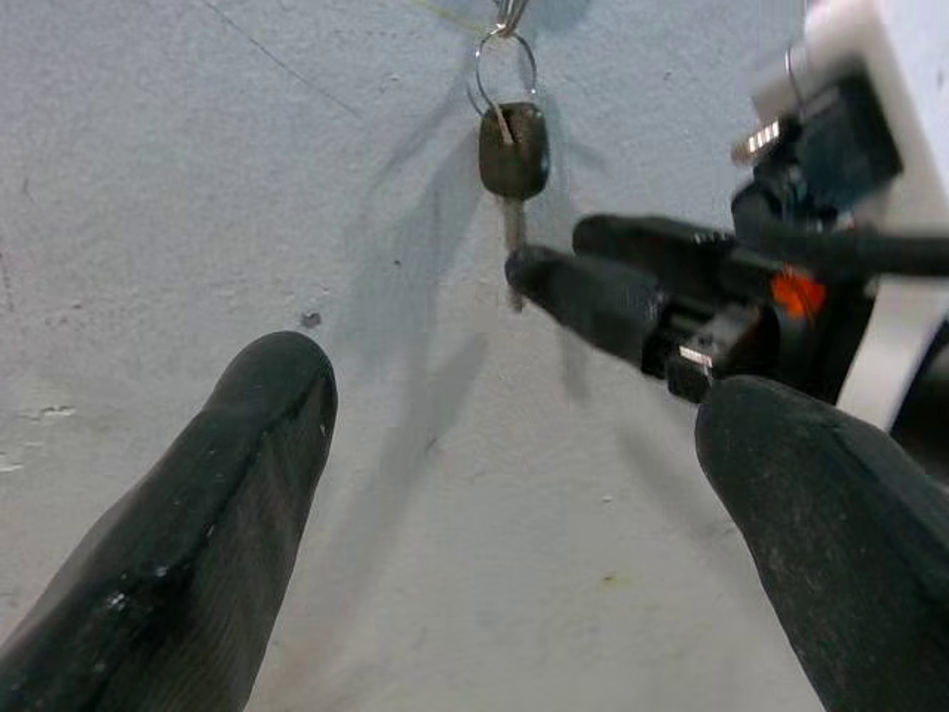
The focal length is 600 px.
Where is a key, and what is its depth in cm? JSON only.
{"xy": [512, 144], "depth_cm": 22.6}
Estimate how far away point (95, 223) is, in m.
0.219
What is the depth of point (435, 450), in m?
0.294
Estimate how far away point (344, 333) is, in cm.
25.9
